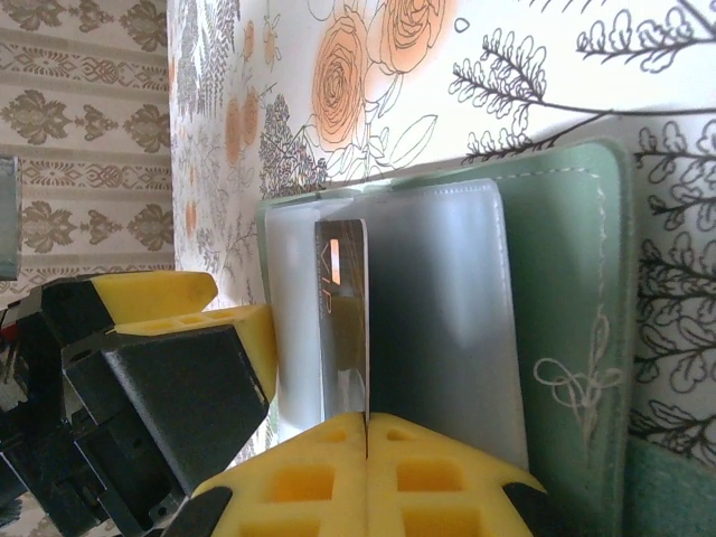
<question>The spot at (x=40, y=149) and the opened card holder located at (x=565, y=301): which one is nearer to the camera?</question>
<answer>Looks like the opened card holder located at (x=565, y=301).</answer>
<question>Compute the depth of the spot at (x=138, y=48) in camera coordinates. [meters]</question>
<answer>It's 0.610 m away.</answer>
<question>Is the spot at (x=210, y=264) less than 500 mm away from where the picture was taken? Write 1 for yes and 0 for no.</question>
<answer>1</answer>
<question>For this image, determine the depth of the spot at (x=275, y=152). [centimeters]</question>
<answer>Roughly 19.6 cm from the viewpoint.</answer>
